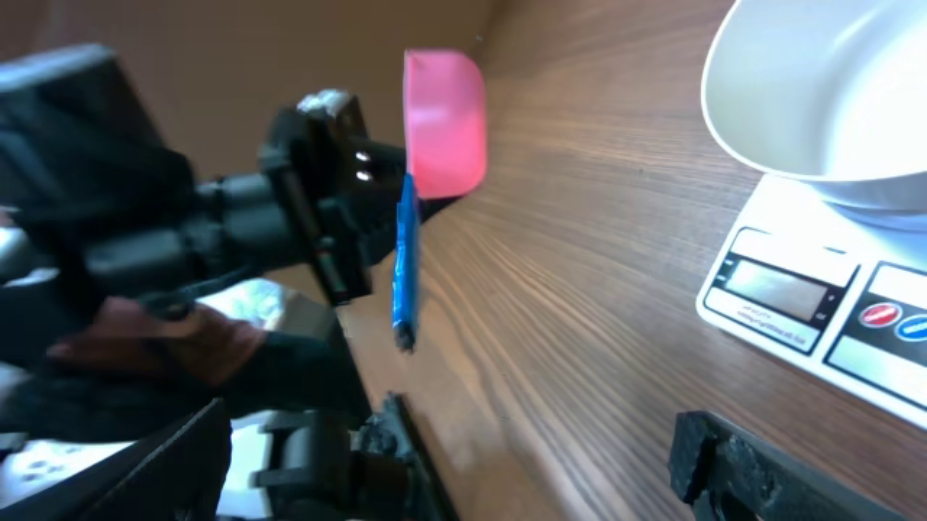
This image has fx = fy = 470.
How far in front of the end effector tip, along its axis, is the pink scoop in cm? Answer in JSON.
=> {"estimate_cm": 14.9}
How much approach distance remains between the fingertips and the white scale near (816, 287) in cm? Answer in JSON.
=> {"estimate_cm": 14.3}
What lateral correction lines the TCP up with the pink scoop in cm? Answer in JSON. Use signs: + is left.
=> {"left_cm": 0.7}
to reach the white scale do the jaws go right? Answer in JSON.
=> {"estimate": true}
